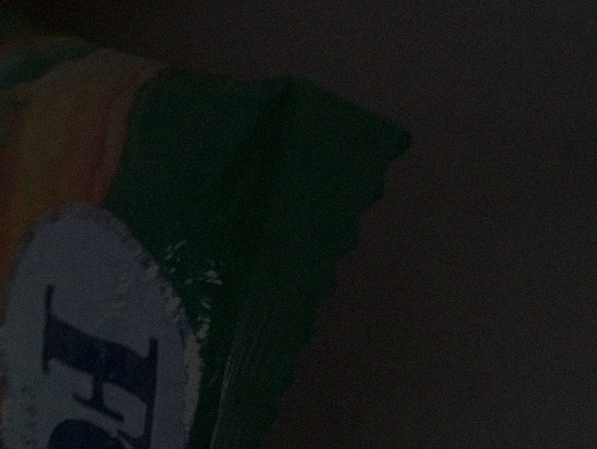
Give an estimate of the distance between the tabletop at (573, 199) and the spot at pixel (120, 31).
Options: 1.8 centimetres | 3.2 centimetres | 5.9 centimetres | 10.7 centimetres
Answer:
10.7 centimetres
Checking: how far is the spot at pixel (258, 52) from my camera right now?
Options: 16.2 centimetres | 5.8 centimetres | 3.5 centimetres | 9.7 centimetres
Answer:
16.2 centimetres
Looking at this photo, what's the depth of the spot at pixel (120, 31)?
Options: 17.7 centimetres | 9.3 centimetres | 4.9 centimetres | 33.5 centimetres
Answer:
17.7 centimetres
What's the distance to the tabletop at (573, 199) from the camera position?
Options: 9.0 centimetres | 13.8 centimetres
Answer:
13.8 centimetres
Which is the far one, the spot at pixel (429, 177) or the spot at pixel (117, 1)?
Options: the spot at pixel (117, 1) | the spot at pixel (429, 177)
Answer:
the spot at pixel (117, 1)
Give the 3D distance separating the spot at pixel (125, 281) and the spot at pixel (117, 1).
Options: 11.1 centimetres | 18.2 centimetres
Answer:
11.1 centimetres
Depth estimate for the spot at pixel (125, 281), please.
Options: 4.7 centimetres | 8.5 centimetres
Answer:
8.5 centimetres
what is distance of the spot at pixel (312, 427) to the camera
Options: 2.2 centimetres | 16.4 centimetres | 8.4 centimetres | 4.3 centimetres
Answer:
16.4 centimetres
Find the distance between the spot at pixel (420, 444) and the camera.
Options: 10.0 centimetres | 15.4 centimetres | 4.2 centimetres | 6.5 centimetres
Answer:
15.4 centimetres
